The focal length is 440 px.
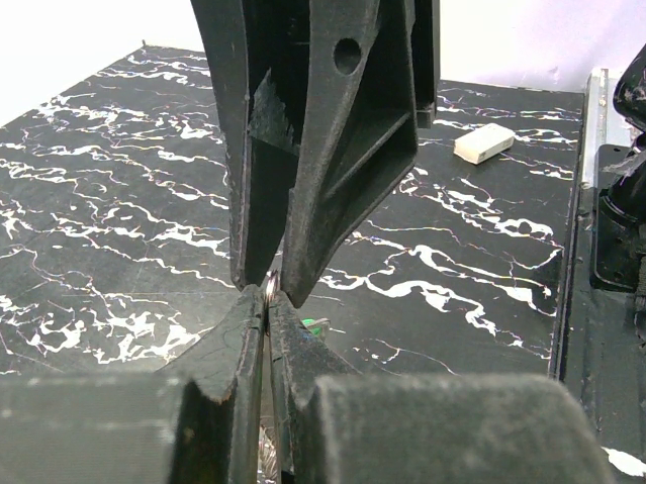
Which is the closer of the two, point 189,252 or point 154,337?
point 154,337

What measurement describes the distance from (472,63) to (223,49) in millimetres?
581

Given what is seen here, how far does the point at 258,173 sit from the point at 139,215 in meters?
0.319

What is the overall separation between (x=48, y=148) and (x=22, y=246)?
0.634 ft

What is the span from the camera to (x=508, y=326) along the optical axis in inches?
12.64

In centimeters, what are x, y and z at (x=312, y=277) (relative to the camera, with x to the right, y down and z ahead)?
(-0.4, 1.2, 14.6)

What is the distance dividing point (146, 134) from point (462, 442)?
1.889 ft

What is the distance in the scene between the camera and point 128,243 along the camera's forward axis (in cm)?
38.9

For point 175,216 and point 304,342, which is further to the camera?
point 175,216

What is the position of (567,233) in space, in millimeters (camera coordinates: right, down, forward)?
(203, -7, 388)

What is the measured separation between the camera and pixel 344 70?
123mm

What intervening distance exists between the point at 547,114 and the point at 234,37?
1.652ft

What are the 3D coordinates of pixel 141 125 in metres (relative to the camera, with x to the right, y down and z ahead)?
(-0.240, -0.154, 0.554)

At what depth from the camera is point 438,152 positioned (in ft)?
1.588

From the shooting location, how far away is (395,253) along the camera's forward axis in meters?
0.375

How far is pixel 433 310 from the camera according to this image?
331 mm

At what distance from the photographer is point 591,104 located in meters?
0.551

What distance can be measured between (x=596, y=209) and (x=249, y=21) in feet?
1.243

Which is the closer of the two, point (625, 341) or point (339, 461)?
point (339, 461)

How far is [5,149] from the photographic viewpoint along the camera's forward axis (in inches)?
20.60

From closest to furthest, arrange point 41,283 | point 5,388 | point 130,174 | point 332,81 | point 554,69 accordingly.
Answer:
point 5,388, point 332,81, point 41,283, point 130,174, point 554,69

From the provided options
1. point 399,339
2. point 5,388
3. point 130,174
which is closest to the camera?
point 5,388

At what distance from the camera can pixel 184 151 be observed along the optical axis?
19.87 inches
